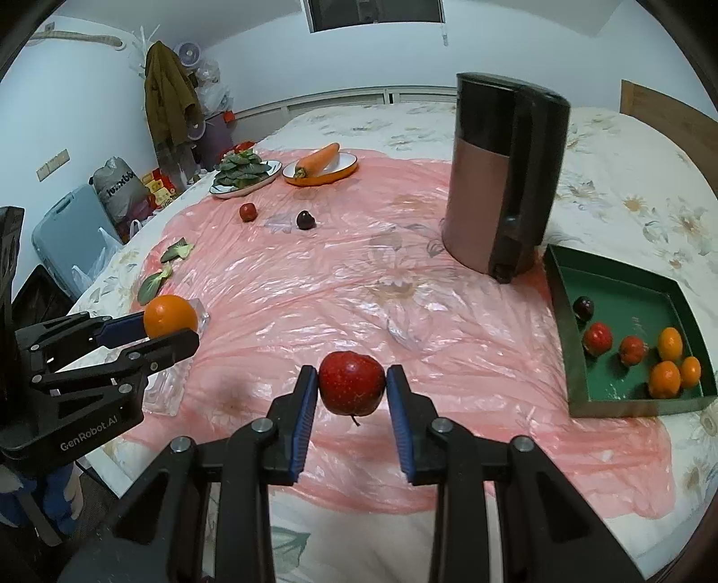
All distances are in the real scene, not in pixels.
distance from pixel (138, 418) to pixel (175, 150) is roughly 2151 mm
The depth of pixel (580, 241) is 318 mm.
Pixel (138, 418) lies at roughly 85 mm from the camera.
From the camera's viewpoint, the closer of pixel (289, 236) and pixel (194, 103) is pixel (289, 236).
The depth of pixel (175, 150) is 1475 mm.
The estimated depth of pixel (192, 161) from the camera is 1697 mm.
Seen from the camera, pixel (511, 110) lies at a depth of 177 mm.
Pixel (580, 241) lies at a distance from pixel (194, 103) of about 2046 mm.
